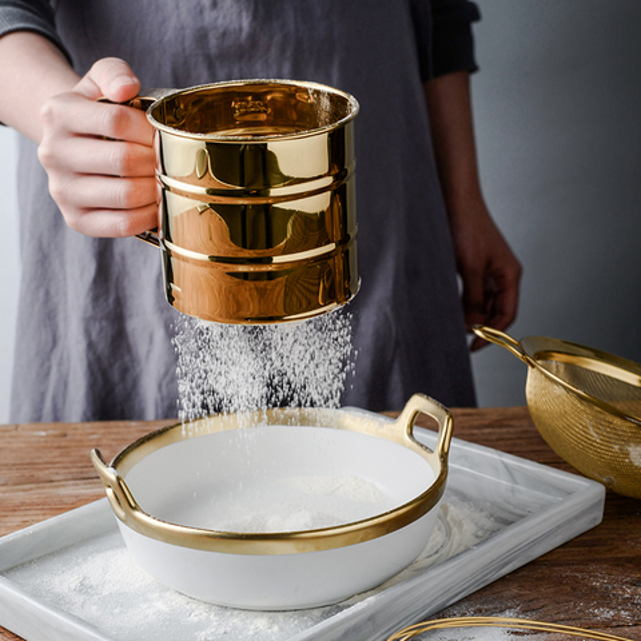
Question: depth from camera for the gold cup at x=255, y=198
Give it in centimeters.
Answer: 54.8 cm

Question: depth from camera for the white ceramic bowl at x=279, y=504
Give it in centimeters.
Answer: 69.8 cm

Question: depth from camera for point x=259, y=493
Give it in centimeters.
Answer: 72.0 cm

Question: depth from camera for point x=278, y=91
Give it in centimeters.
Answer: 61.3 cm

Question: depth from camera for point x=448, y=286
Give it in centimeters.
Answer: 102.2 cm

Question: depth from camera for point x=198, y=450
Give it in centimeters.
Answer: 72.3 cm

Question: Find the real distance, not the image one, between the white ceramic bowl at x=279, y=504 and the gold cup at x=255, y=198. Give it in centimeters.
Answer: 22.0 cm

